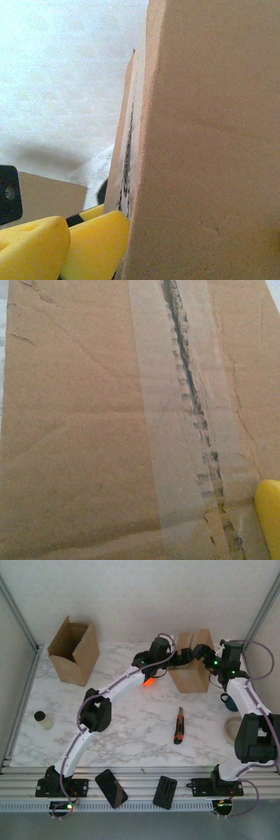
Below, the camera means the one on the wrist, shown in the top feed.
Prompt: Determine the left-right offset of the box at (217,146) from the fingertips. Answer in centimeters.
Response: right: 1.8 cm

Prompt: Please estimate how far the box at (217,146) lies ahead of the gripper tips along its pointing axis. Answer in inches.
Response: approximately 0.6 in

